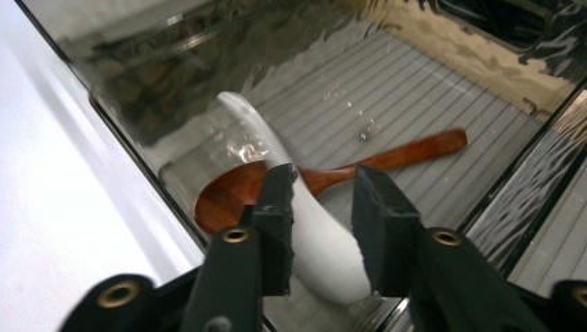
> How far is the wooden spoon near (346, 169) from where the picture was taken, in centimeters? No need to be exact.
19 centimeters
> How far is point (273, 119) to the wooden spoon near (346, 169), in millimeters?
71 millimeters
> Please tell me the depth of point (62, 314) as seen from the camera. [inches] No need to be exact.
6 inches
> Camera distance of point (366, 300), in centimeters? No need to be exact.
16 centimeters
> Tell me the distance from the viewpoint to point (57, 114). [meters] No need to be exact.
0.23 meters
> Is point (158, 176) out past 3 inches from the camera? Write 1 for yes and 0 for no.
1
